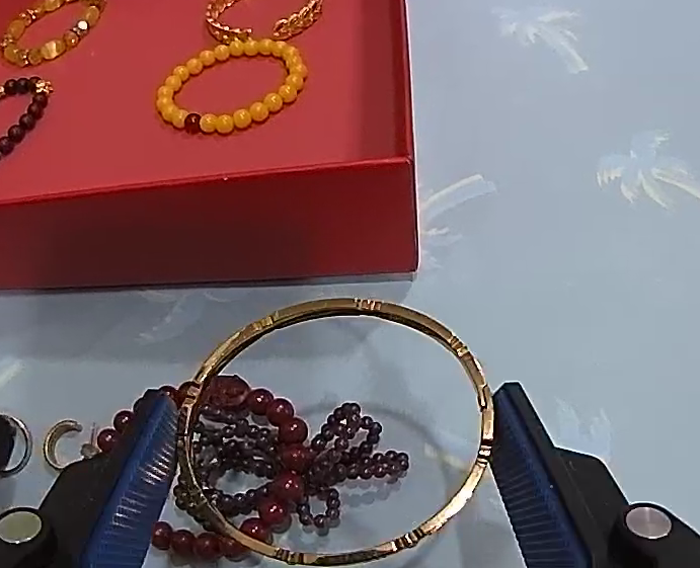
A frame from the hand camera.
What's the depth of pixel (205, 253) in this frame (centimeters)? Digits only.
18.9
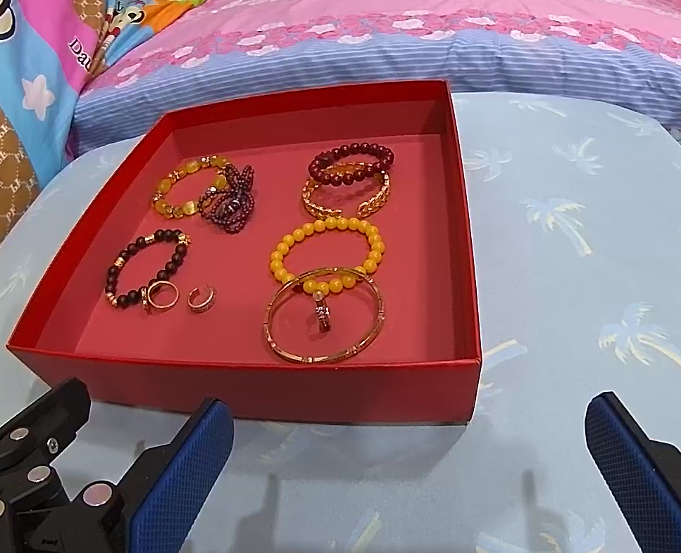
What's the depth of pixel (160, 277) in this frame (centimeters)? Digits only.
26.3
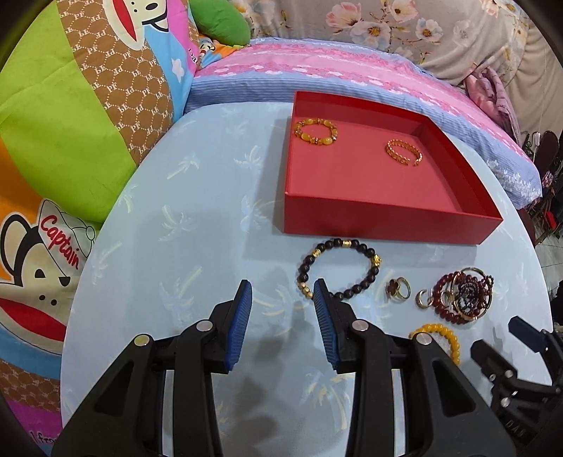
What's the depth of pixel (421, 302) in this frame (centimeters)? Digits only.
15.0
